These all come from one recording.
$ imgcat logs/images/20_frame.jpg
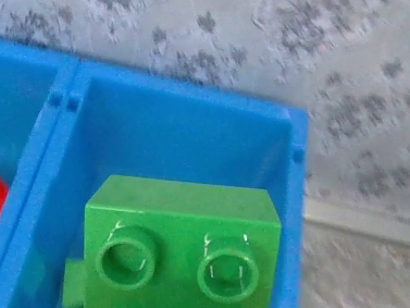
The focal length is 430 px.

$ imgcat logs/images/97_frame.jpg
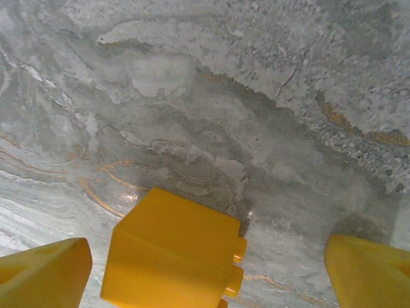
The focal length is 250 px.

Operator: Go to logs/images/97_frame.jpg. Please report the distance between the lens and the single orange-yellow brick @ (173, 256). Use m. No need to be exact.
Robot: It's roughly 0.07 meters from the lens.
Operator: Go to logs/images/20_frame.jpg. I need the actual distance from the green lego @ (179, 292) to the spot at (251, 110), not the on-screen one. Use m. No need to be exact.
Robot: It comes to 0.22 meters.
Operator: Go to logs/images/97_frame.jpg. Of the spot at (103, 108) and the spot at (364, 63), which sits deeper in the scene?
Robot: The spot at (103, 108) is further.
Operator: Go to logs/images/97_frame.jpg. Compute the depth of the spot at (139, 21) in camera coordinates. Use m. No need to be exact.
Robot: The depth is 0.09 meters.
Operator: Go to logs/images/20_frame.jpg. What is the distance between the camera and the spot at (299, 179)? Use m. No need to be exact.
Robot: Its depth is about 0.26 meters.
